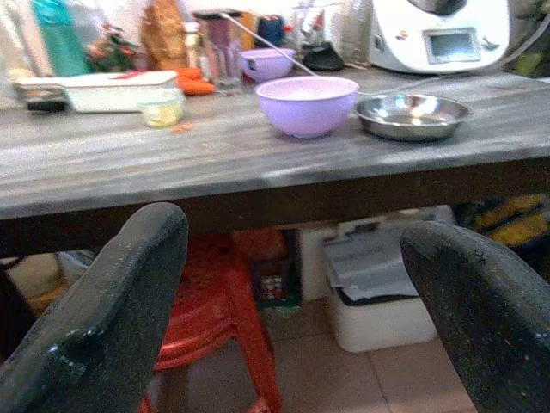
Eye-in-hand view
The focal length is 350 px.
1. In terms of distance from the camera, by what margin does pixel [192, 320] exceed pixel [131, 164]? (Unit: cm) Tell me briefly.
Pixel [192, 320] is farther from the camera than pixel [131, 164] by 13.9 cm.
2. Let me know the depth of pixel [323, 191]. (Unit: cm) Tell me briefly.
Seen from the camera, pixel [323, 191] lies at a depth of 41.3 cm.
3. Which is closer: pixel [463, 140], pixel [198, 123]? Tell me briefly.
Pixel [463, 140] and pixel [198, 123] differ in depth, and the closer of them is pixel [463, 140].
4. Tell me if pixel [36, 44] is nearer to the camera than 62 cm.
no
5. distance from camera to pixel [508, 81]? (Unit: cm) Tell me briefly.
From the viewpoint of this photo, pixel [508, 81] is 71.6 cm away.
